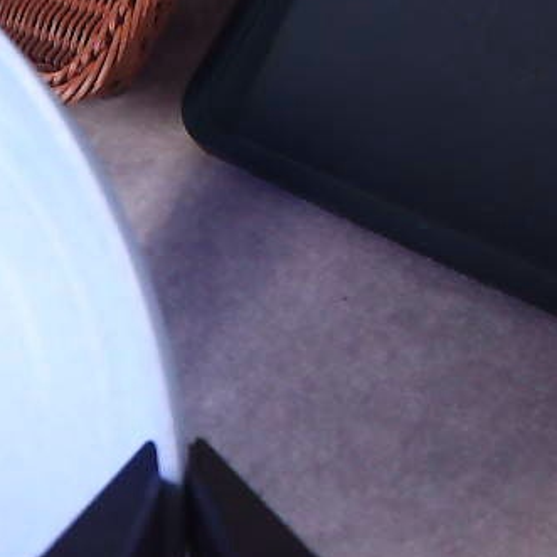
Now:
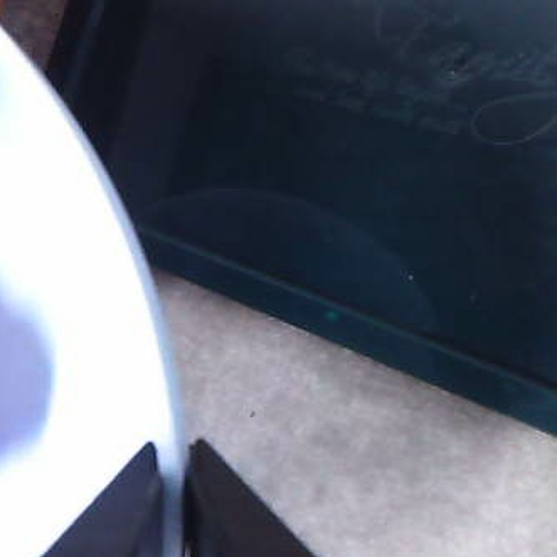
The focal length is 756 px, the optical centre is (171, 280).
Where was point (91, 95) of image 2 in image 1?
[251, 58]
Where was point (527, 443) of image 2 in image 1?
[555, 327]
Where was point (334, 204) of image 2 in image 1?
[434, 153]
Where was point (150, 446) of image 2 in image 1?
on the gripper
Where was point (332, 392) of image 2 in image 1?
[412, 285]
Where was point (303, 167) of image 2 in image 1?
[414, 125]
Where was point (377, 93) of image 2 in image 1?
[478, 81]
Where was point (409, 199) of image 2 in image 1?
[492, 154]
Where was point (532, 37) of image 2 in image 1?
out of view
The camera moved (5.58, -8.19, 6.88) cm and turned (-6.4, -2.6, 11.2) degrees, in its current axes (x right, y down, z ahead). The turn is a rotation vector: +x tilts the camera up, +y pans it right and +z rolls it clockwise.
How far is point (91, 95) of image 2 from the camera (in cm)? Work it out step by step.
Same point in image 1: (251, 58)
Lens distortion: small
Corrected for the turn = (251, 58) rotated by (6.4, 2.6, -11.2) degrees = (234, -54)
Parallax in y = -54 - 95 = -149 px
Pixels from centre = -54 - 280 = -334 px
Depth = (focal length * move down - pixels from centre * move ahead) / parallax = (756 * (-8.19) - (-334) * 6.88) / (-149) = (-6191.64 - (-2297.92)) / (-149) = -3893.72 / (-149) = 26.1 cm
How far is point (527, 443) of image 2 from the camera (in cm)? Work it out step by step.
Same point in image 1: (555, 327)
Lens distortion: small
Corrected for the turn = (555, 327) rotated by (6.4, 2.6, -11.2) degrees = (595, 162)
Parallax in y = 162 - 443 = -281 px
Pixels from centre = 162 - 280 = -118 px
Depth = (focal length * move down - pixels from centre * move ahead) / parallax = (756 * (-8.19) - (-118) * 6.88) / (-281) = (-6191.64 - (-811.84)) / (-281) = -5379.8 / (-281) = 19.1 cm
